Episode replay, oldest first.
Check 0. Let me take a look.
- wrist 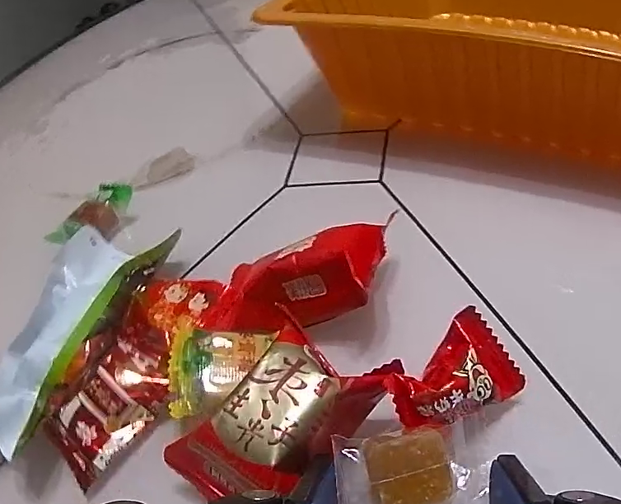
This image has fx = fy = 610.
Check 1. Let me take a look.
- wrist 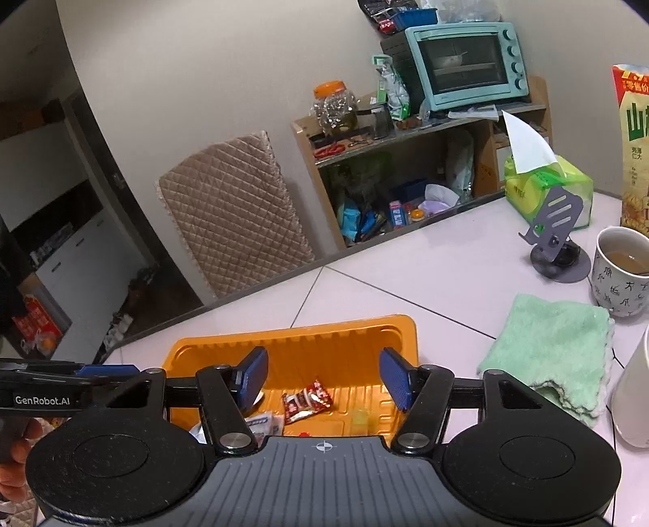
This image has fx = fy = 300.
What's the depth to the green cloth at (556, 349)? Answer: about 8.0 inches
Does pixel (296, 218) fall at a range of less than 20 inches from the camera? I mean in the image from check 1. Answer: no
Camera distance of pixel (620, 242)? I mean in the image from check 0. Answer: about 8.9 inches
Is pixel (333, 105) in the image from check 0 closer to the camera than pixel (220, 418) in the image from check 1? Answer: no
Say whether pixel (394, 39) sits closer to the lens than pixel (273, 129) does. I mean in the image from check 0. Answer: yes
